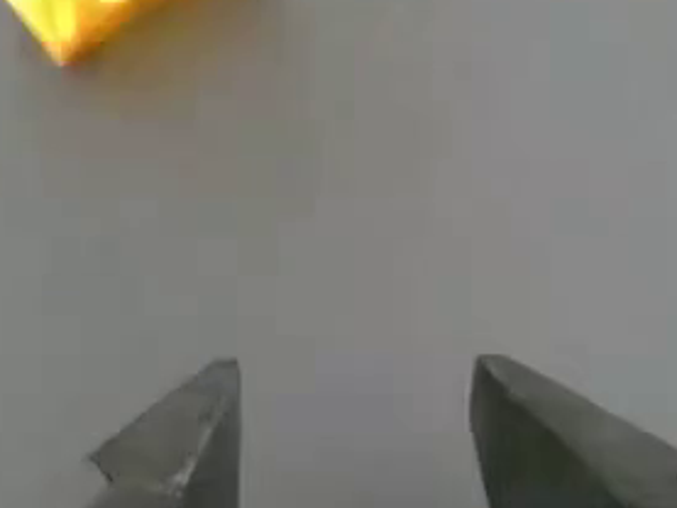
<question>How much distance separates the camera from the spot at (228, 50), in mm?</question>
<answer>213</answer>
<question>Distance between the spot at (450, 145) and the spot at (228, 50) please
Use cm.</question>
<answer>6.6</answer>
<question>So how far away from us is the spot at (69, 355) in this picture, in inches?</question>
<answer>7.4</answer>
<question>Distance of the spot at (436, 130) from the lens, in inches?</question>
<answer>8.0</answer>
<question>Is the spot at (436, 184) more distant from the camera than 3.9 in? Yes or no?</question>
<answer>yes</answer>
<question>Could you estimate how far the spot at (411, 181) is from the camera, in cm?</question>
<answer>20.0</answer>
